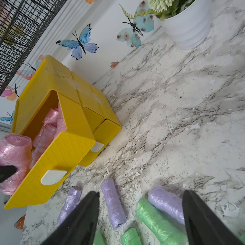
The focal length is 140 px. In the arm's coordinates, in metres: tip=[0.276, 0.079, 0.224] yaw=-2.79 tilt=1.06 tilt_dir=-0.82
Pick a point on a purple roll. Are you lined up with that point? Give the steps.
Purple roll: pixel (167, 203)
Going straight down, the gripper lands at: (205, 199)
Gap right in the picture ≈ -0.064 m
Gap up in the picture ≈ -0.008 m
Picture right, in the arm's axes = (cos(yaw), sin(yaw)) = (cos(-2.79), sin(-2.79)) = (-0.939, -0.344)
Picture up, in the arm's axes = (-sin(yaw), cos(yaw)) = (0.344, -0.939)
Move = gap right * picture right + gap up * picture up = -0.064 * (-0.939, -0.344) + (-0.008) * (0.344, -0.939) = (0.057, 0.030) m
New position = tip + move = (0.276, 0.079) + (0.057, 0.030) = (0.333, 0.109) m
Distance to move = sqrt(0.057^2 + 0.030^2) = 0.064 m
Lined up (within 0.02 m)? 0.064 >= 0.02, so no
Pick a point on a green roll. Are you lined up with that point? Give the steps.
Green roll: pixel (158, 222)
Going straight down, the gripper lands at: (205, 199)
Gap right in the picture ≈ -0.085 m
Gap up in the picture ≈ -0.038 m
Picture right, in the arm's axes = (cos(yaw), sin(yaw)) = (cos(-2.79), sin(-2.79)) = (-0.939, -0.344)
Picture up, in the arm's axes = (-sin(yaw), cos(yaw)) = (0.344, -0.939)
Move = gap right * picture right + gap up * picture up = -0.085 * (-0.939, -0.344) + (-0.038) * (0.344, -0.939) = (0.067, 0.065) m
New position = tip + move = (0.276, 0.079) + (0.067, 0.065) = (0.343, 0.144) m
Distance to move = sqrt(0.067^2 + 0.065^2) = 0.093 m
Lined up (within 0.02 m)? 0.093 >= 0.02, so no
